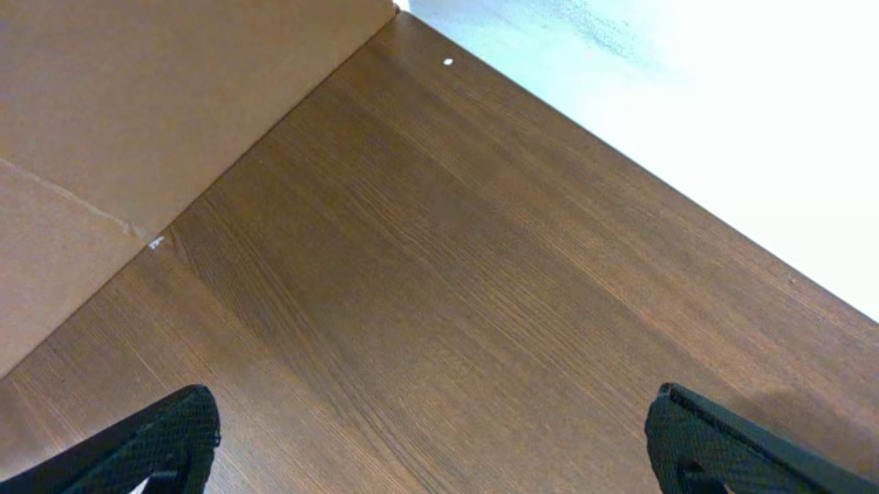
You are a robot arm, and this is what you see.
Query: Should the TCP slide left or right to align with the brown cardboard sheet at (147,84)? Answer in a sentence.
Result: To bring the tool in line with the brown cardboard sheet at (147,84), nudge it left.
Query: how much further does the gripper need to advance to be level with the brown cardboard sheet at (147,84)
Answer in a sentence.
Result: Counting only the direction the gripper points, the brown cardboard sheet at (147,84) is ahead of the jaw tips by 0.345 metres.
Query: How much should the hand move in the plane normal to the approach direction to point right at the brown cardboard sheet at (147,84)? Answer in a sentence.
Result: To line the gripper up with the brown cardboard sheet at (147,84) in its own frame, it should move 0.261 metres left and 0.031 metres up.
